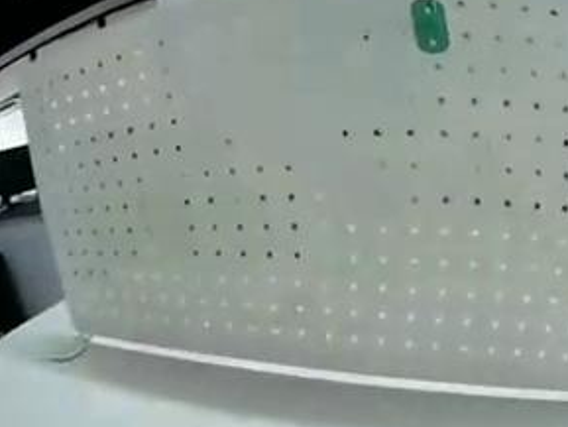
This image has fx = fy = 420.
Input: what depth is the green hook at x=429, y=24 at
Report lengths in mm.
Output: Looks like 283 mm.
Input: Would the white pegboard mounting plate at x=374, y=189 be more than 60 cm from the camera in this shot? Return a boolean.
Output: False
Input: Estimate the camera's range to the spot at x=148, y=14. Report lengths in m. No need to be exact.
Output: Approximately 0.35 m.
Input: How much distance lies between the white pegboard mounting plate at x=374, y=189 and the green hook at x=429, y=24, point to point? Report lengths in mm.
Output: 142 mm or so.
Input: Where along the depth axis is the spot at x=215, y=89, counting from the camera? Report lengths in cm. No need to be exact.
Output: Maybe 35 cm.
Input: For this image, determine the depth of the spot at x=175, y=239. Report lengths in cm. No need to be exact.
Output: 40 cm.
